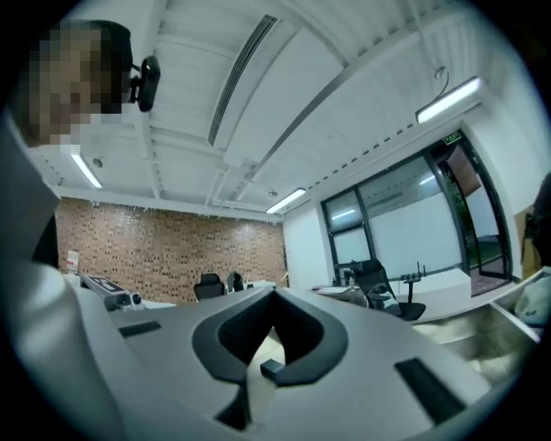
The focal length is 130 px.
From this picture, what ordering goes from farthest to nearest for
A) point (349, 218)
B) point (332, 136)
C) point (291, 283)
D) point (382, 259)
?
point (291, 283) > point (349, 218) > point (382, 259) > point (332, 136)

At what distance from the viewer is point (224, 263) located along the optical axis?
10.062 feet

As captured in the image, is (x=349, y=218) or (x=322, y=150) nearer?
(x=322, y=150)

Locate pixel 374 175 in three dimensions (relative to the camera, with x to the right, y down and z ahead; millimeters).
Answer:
(2227, -989, 2411)

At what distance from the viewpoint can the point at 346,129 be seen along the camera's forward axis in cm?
164.1

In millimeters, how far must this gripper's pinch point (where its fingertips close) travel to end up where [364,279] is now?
1890

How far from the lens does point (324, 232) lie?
310.2cm

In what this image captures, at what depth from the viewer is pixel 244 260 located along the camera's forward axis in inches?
133.46

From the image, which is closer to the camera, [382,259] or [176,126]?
[176,126]

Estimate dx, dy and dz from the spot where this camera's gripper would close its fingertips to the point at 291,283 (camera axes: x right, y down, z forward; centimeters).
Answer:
(50.0, 183.8, 345.8)

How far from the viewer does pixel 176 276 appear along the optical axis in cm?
237.1

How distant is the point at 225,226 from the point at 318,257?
2.532 m

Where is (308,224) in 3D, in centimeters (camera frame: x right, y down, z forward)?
(90.1, 13.2, 337.1)

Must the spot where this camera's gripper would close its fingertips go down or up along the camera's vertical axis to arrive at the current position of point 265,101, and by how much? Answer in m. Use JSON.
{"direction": "up", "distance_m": 1.155}

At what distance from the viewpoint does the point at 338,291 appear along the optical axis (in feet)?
5.199

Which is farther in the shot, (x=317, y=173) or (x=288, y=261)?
(x=288, y=261)

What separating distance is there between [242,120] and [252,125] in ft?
0.413

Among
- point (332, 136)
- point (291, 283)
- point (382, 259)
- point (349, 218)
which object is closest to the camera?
point (332, 136)

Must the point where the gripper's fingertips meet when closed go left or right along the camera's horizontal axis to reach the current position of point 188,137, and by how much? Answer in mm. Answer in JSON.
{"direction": "left", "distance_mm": 1231}

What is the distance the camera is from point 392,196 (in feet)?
6.837

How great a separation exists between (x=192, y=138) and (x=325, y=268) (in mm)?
3542

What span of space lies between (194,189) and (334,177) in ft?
10.779

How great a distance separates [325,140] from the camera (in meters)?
1.867

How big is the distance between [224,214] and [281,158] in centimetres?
209.1

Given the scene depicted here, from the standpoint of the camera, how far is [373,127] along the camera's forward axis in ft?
5.053

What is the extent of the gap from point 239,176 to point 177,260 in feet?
7.727

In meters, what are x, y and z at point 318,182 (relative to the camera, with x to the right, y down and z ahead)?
(1.076, -0.922, 3.057)
